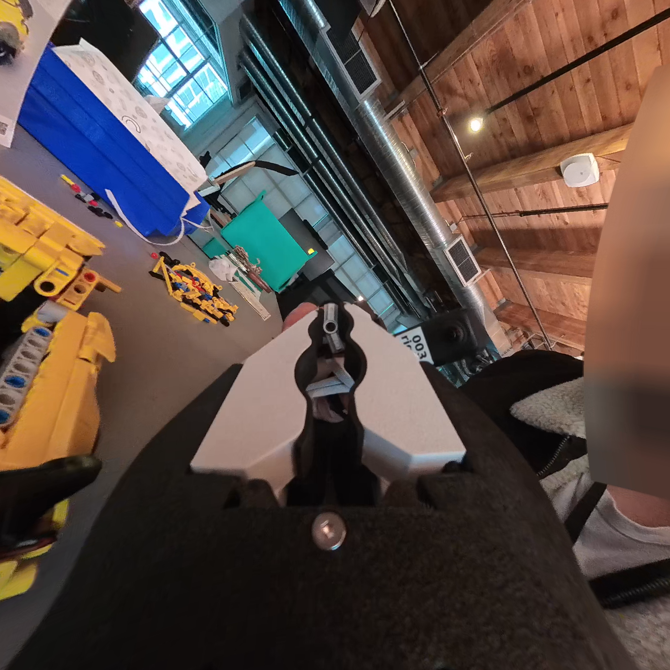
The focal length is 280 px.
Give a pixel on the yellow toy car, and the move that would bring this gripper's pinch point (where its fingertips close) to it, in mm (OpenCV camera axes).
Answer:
[47, 380], offset (-99, 30, -56)

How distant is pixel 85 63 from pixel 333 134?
18.078ft

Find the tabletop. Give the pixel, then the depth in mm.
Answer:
[156, 344], 265 mm

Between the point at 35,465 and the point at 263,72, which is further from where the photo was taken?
the point at 263,72

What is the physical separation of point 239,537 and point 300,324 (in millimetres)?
78

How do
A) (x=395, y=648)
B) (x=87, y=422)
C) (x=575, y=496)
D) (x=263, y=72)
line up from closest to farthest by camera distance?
(x=395, y=648) < (x=87, y=422) < (x=575, y=496) < (x=263, y=72)

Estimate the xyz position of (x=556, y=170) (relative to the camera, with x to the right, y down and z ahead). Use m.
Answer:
(1.898, -1.410, 2.409)

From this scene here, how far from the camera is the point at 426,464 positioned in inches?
2.55

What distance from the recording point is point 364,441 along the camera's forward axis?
0.071 meters

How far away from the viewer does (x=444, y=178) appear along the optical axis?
411.1 cm

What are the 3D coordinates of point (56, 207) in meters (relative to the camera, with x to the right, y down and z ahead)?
(-0.295, -0.135, 0.297)

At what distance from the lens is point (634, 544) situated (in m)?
0.245

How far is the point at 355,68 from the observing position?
9.617 ft

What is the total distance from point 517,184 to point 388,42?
7.257ft

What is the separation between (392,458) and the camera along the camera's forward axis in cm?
6.7

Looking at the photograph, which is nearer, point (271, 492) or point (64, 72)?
point (271, 492)

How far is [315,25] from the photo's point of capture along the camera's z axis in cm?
278.9

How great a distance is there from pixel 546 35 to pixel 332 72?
197.7cm

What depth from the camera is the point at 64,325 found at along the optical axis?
12.2 cm
